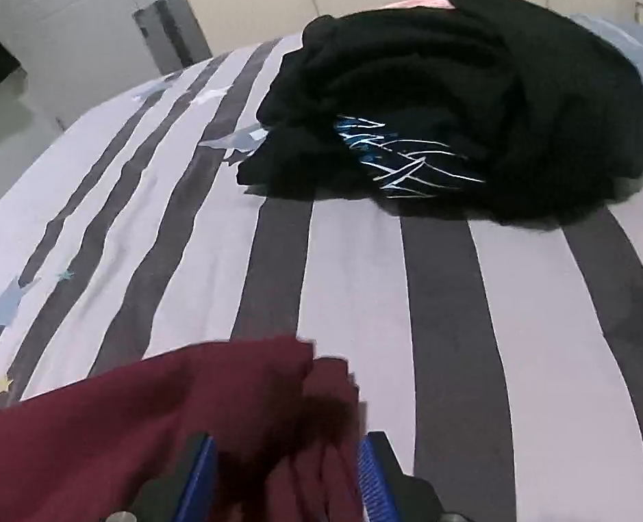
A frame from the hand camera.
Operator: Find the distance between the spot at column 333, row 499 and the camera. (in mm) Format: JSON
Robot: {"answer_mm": 134}
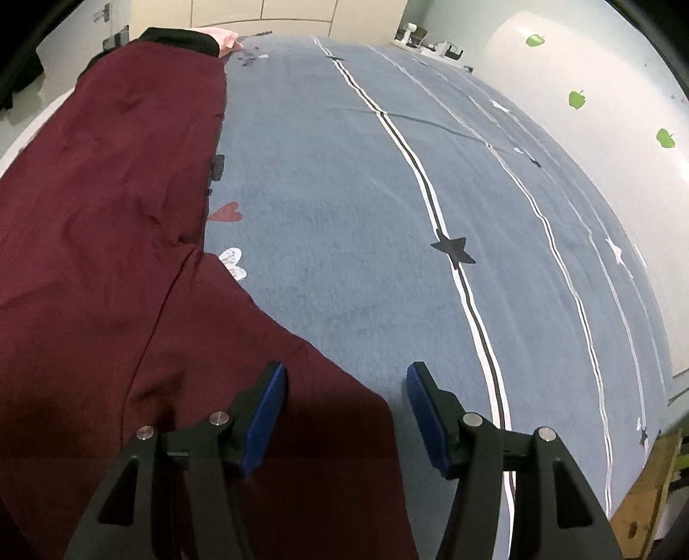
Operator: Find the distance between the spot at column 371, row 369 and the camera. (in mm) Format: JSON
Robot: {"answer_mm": 120}
